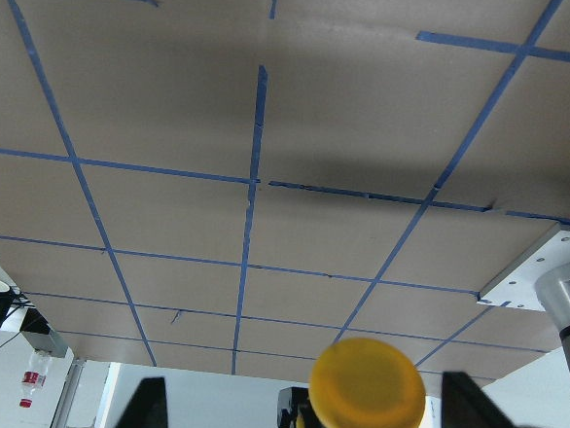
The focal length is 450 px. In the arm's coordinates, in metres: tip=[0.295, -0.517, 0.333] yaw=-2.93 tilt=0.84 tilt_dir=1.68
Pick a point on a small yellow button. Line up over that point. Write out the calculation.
Small yellow button: pixel (366, 387)
Spot straight below the gripper: above the image
Error right in the image: about 0.033 m
Error up in the image: about -0.059 m
Image right, in the arm's axes = (cos(yaw), sin(yaw)) = (cos(-2.93), sin(-2.93)) = (-0.978, -0.210)
Image up, in the arm's axes = (-sin(yaw), cos(yaw)) = (0.210, -0.978)
Move = error right * image right + error up * image up = 0.033 * (-0.978, -0.210) + (-0.059) * (0.210, -0.978) = (-0.045, 0.051) m
Goal = tip + move = (0.295, -0.517) + (-0.045, 0.051) = (0.250, -0.466) m
Distance to move = sqrt((-0.045)^2 + 0.051^2) = 0.068 m
Lined up already (within 0.02 m)? 0.068 >= 0.02, so no
